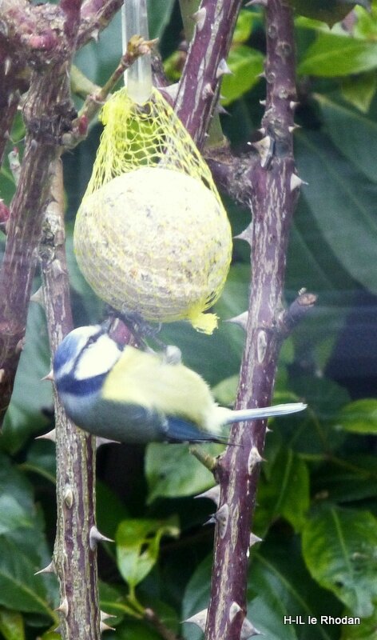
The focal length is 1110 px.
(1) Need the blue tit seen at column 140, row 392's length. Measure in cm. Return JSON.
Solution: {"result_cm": 11.3}
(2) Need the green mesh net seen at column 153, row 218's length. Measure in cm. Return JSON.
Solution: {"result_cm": 10.1}
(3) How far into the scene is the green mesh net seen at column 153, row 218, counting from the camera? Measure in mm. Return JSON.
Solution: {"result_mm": 472}
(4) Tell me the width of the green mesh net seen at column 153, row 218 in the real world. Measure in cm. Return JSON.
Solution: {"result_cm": 6.5}
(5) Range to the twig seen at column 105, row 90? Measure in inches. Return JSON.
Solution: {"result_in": 16.1}
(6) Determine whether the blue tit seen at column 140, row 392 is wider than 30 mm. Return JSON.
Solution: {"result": true}
